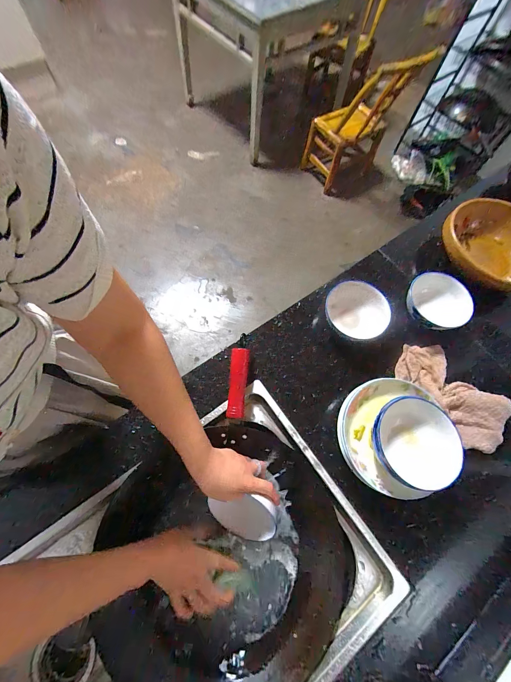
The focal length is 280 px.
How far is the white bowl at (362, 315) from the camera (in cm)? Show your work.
Edge pixels: (324, 311), (391, 311)
Real size: about 13.3 cm
Apparent size = 391 - 324 = 67 px
Depth = focal length * real size / apparent size = 280 * 13.3 / 67 = 55.6 cm
